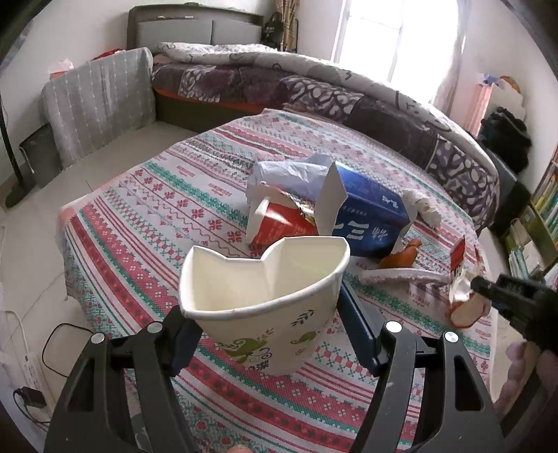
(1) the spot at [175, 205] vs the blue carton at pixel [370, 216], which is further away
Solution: The spot at [175, 205] lies farther out.
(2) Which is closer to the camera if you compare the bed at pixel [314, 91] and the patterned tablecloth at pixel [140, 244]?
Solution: The nearer one is the patterned tablecloth.
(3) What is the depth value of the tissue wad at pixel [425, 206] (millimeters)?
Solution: It's 285 millimeters away.
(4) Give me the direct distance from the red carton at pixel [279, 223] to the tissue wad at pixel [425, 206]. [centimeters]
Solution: Estimated: 26.0 centimeters.
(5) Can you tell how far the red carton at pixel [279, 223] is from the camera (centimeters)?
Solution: That's 19.5 centimeters.
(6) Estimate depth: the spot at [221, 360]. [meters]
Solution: That's 0.143 meters.
